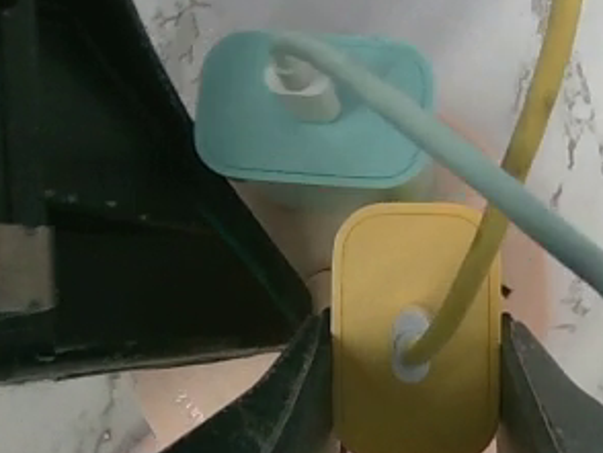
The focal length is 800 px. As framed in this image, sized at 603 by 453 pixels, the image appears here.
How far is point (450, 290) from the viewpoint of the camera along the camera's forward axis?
5.23 inches

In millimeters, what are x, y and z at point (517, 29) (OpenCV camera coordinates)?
(58, -53, 211)

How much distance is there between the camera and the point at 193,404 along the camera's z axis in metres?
0.189

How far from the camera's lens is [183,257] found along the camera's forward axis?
0.491 feet

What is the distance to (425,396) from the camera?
0.134m

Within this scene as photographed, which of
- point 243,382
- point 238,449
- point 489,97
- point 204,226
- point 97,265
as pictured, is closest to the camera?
point 238,449

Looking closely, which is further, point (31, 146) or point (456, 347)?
point (456, 347)

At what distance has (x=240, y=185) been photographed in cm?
19.0

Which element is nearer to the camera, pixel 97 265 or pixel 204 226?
pixel 97 265

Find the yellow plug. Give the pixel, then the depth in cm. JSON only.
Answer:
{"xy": [417, 287], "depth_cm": 13.5}

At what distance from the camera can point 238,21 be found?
0.227 m

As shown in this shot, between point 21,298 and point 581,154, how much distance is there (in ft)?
0.513

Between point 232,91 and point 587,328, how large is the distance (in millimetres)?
112

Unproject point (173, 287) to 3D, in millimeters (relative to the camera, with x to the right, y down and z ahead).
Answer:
(-22, 11, 145)

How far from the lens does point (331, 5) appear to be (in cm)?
22.2

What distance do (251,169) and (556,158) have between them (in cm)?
9.6

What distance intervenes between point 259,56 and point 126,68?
23mm

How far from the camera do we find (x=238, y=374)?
7.32 inches
